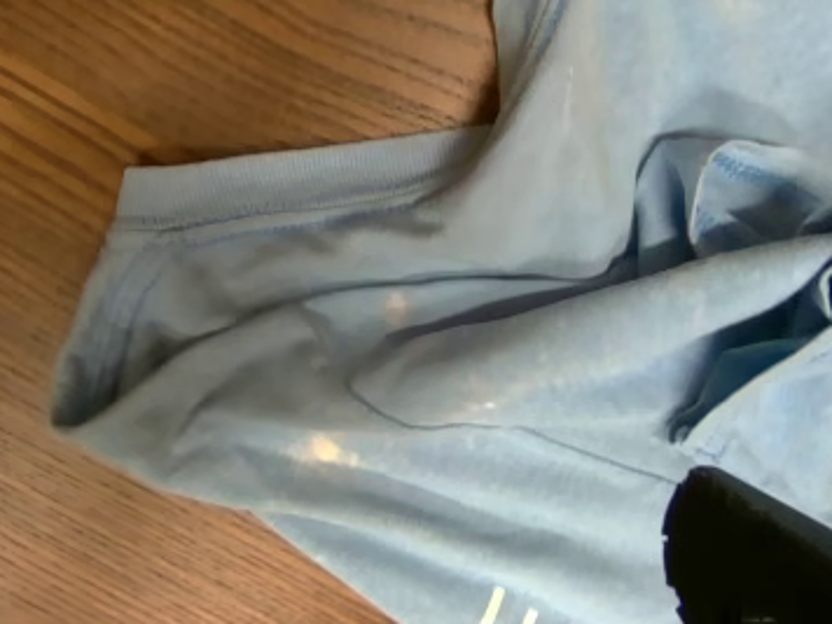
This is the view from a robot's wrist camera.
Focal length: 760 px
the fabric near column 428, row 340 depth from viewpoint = 21.9 cm
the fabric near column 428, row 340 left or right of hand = right
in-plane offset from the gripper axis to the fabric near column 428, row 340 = 3.4 cm right, 5.4 cm down
